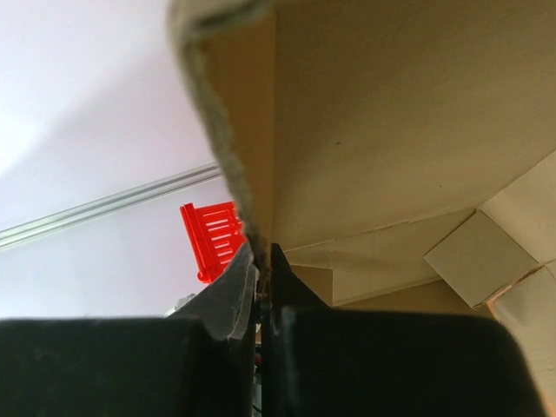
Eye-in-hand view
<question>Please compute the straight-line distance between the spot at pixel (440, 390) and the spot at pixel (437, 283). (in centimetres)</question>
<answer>35.8 centimetres</answer>
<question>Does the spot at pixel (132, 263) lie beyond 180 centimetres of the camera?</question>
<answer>No</answer>
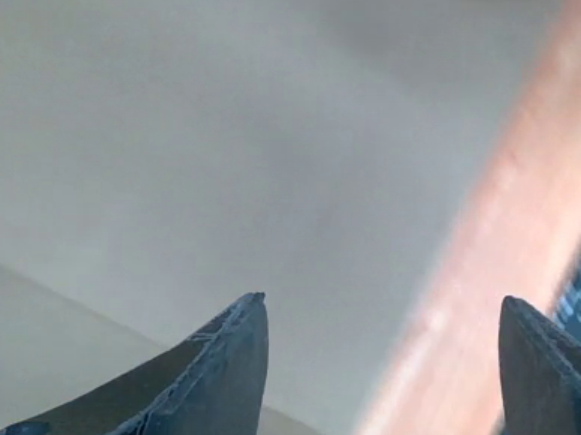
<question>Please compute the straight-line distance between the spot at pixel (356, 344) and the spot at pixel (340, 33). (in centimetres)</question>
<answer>15.4 centimetres</answer>
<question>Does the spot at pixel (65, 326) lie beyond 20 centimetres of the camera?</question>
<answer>Yes</answer>
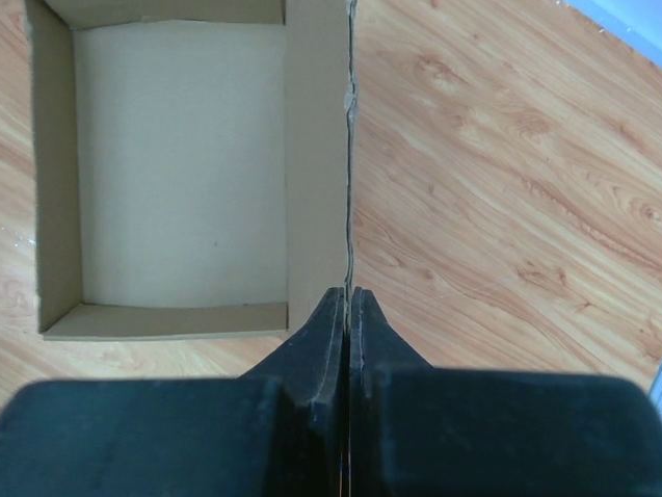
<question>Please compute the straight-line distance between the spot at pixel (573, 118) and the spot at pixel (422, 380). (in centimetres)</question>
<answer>51.3 centimetres</answer>
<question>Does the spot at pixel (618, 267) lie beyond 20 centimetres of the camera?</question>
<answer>Yes</answer>
